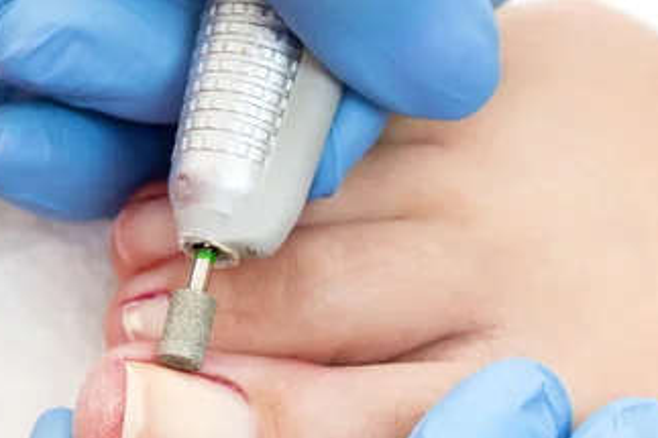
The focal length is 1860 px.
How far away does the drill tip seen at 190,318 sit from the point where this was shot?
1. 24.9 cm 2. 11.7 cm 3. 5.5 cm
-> 1
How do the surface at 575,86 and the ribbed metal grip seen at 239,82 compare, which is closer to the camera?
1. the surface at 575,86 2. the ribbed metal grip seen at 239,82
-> 2
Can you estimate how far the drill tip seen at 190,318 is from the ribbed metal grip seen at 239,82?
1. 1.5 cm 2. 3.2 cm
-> 2
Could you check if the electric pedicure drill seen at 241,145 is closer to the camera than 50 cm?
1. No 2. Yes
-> 2
